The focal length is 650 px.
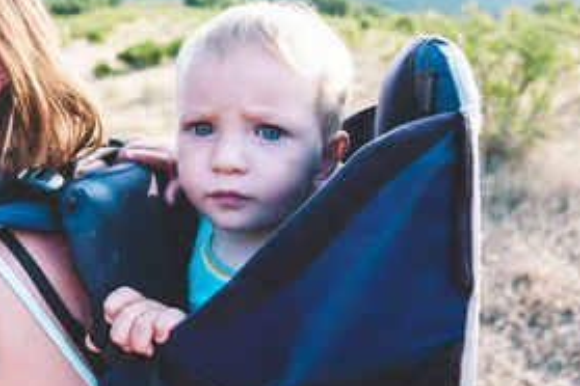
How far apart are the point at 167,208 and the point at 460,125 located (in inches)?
34.3

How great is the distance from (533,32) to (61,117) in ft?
24.3

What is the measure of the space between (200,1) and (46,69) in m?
39.9

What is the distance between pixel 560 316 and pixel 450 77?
13.6ft

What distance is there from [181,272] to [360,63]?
45.4 ft

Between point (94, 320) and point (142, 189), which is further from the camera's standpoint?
point (142, 189)

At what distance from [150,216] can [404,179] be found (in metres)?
0.68

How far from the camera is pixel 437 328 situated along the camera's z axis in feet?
4.01

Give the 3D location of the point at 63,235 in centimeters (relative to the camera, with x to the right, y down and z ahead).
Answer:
(-48, 9, 135)

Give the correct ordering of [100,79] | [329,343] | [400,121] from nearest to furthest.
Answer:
[329,343] < [400,121] < [100,79]

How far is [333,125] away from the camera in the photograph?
1786 millimetres

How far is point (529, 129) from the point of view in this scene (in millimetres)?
7654

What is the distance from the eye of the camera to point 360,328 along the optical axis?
1185 millimetres

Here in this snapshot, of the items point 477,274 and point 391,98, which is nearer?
point 477,274

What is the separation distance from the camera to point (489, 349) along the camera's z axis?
4.61 meters

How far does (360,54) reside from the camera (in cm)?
1628

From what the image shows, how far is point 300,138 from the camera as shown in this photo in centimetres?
164

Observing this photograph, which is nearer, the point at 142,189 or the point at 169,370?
the point at 169,370

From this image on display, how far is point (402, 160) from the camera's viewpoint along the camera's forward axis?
115 cm

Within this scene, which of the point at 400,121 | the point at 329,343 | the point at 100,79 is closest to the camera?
the point at 329,343

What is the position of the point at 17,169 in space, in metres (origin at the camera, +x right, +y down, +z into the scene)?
(-0.66, -0.06, 1.53)

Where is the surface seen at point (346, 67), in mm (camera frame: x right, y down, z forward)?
(153, -353, 1832)

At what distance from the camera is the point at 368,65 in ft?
47.9
